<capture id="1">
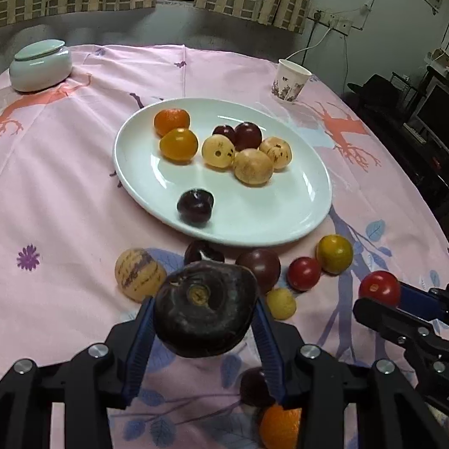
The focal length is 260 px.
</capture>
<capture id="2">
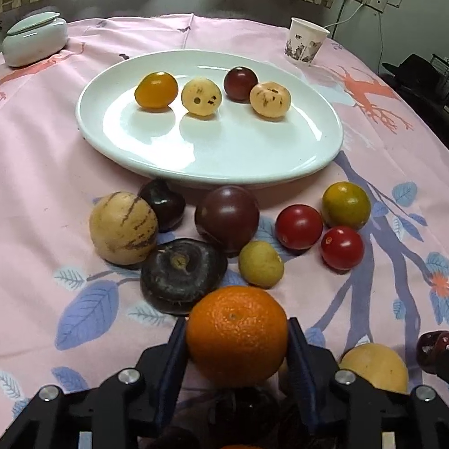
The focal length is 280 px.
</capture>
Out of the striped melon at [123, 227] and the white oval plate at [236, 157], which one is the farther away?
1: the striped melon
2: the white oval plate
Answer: 2
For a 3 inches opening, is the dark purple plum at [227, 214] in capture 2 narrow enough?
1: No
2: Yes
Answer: 2
